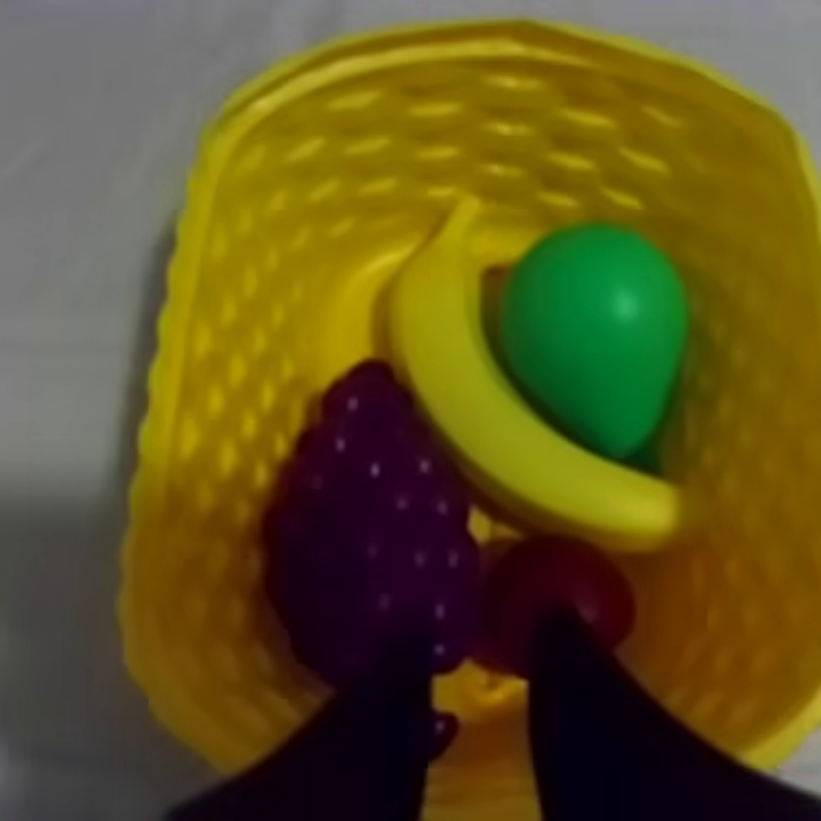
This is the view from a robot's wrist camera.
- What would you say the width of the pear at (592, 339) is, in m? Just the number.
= 0.068
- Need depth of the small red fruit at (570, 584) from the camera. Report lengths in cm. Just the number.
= 27.0
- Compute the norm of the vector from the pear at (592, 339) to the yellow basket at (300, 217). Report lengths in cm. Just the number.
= 11.5
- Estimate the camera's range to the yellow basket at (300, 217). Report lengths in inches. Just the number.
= 11.9
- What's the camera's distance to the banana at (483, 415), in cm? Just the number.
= 29.2
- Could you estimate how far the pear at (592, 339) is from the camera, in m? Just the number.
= 0.286
